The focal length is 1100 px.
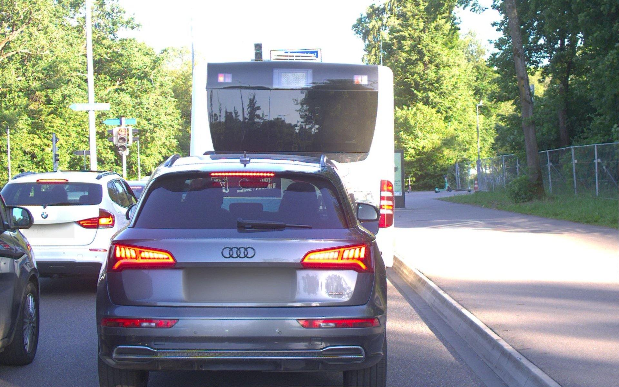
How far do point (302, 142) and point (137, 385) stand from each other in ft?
21.5

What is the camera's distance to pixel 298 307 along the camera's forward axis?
6.57 meters

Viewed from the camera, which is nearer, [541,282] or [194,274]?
[194,274]

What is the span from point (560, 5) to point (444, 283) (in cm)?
3318

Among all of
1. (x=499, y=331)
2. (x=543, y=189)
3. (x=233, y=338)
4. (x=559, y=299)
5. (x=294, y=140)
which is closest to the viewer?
(x=233, y=338)

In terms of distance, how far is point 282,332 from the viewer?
649cm

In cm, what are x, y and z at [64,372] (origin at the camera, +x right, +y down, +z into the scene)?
(-188, 141, 855)

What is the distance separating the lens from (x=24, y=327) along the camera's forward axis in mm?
8347

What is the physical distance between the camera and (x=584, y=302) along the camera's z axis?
440 inches

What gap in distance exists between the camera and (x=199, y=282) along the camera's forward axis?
20.8ft

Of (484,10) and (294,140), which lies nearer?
(294,140)

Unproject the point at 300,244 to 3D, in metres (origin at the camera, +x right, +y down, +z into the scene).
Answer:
(-0.04, 0.33, 6.70)

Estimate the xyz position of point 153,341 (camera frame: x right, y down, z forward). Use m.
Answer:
(-0.90, 0.88, 6.46)

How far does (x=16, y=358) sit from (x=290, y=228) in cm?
298

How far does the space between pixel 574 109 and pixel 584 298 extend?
4210cm

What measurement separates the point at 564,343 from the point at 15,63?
7039 centimetres

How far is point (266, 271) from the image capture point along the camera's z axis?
654 centimetres

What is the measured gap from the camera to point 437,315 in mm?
11813

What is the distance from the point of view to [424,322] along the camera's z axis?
11.2m

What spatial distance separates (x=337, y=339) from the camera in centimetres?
652

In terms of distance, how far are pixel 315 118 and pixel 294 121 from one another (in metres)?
0.26

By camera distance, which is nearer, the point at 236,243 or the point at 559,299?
the point at 236,243

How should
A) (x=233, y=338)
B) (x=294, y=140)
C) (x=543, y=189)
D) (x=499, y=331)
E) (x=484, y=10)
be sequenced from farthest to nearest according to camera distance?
(x=484, y=10)
(x=543, y=189)
(x=294, y=140)
(x=499, y=331)
(x=233, y=338)
